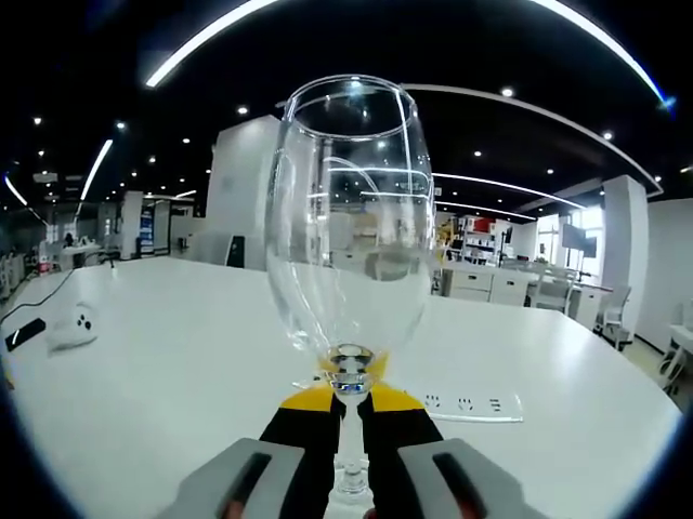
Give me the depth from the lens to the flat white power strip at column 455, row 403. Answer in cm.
I'd say 23.7 cm.
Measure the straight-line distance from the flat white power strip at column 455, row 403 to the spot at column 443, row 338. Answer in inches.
approx 8.7 in
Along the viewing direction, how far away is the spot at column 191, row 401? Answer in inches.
Its depth is about 7.6 in.
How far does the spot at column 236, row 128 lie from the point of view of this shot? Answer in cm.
I'd say 224.6 cm.
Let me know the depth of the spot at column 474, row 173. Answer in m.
I'd estimate 3.947 m.
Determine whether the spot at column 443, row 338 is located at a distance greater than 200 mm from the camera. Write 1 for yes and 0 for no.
1
